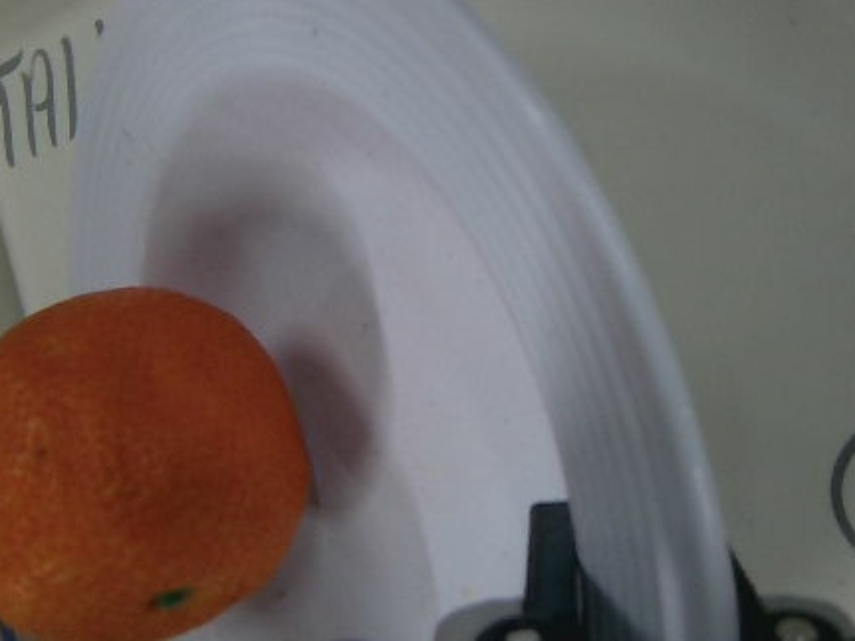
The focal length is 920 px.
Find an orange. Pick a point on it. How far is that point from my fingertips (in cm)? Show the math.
Where the fingertips would meet: at (623, 560), depth ≈ 16.0 cm
Orange: at (125, 467), depth ≈ 16.1 cm
Forward = object depth - fingertip depth = 16.1 - 16.0 = 0.1 cm
Right of the fingertips ≈ -8.7 cm
Down from the fingertips ≈ -1.6 cm
Distance = √(forward² + right² + down²) = √(0.1² + (-8.7)² + (-1.6)²) = 8.8 cm
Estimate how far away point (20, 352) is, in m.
0.167
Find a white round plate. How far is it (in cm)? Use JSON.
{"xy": [316, 149], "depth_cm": 16.9}
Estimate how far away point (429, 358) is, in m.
0.183
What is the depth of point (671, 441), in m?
0.103
